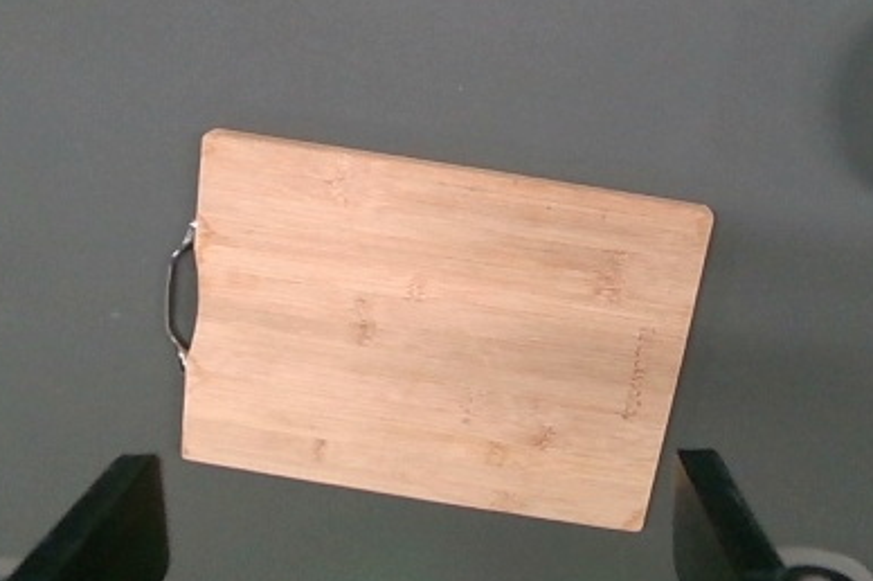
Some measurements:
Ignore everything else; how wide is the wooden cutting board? I'd put it at 324 millimeters.
